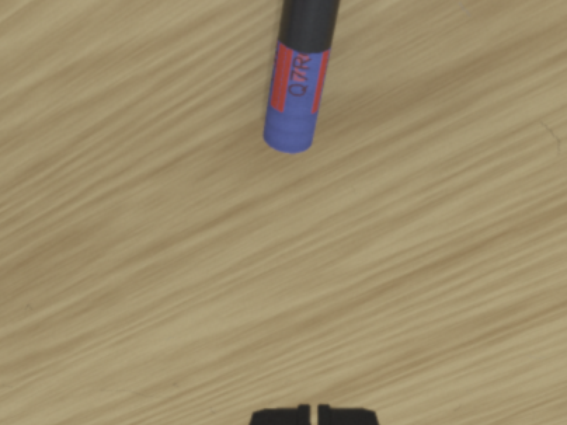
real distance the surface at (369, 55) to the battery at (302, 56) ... 1.0 inches
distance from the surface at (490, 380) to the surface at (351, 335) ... 2.5 inches
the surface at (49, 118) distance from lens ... 8.9 inches
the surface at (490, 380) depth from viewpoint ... 12.0 inches
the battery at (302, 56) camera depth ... 7.7 inches
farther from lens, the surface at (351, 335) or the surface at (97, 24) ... the surface at (351, 335)
